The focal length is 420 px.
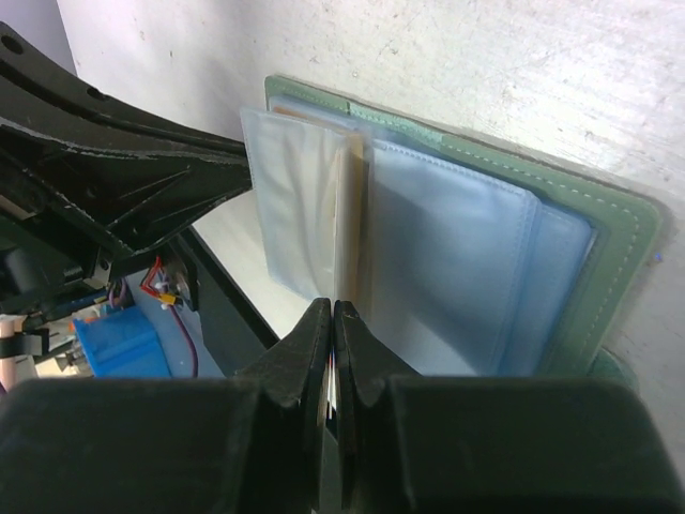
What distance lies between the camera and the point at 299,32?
0.164 metres

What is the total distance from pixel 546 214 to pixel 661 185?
0.081 ft

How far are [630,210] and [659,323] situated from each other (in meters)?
0.028

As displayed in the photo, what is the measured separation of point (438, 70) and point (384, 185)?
0.041 meters

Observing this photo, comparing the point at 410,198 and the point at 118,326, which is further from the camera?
the point at 118,326

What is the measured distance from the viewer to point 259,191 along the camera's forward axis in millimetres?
196

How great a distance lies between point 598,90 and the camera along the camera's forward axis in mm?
91

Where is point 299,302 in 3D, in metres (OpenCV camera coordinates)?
(-0.024, 0.028, 0.248)

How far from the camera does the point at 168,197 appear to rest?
207 millimetres

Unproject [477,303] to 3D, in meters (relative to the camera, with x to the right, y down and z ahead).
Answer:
(0.044, 0.015, 0.134)

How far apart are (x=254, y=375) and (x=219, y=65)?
19.7cm

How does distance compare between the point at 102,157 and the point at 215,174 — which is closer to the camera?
the point at 102,157

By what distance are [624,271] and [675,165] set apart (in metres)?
0.027

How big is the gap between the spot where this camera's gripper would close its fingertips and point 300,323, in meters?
0.035

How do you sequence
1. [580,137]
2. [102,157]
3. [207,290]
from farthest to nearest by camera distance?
[207,290], [102,157], [580,137]

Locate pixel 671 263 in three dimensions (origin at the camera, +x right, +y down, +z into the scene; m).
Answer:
(0.073, 0.002, 0.091)

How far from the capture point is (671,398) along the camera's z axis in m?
0.101

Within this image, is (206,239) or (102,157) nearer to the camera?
(102,157)

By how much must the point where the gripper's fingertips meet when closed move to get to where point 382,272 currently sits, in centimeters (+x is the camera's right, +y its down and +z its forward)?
(2.0, -1.2, 1.7)

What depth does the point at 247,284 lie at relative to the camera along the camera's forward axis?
30.9 centimetres

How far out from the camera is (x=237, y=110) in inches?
8.94

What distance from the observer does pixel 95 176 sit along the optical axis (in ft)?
0.613

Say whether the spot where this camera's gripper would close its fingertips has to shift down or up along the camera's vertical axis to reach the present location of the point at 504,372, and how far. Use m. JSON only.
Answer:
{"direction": "down", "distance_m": 0.019}

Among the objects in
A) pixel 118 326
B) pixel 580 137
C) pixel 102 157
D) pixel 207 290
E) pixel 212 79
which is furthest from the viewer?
pixel 118 326

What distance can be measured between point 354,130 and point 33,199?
0.432 feet

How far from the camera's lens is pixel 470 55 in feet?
0.365

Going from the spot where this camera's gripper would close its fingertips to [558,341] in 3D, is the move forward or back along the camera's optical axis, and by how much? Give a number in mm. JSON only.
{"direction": "back", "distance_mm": 30}
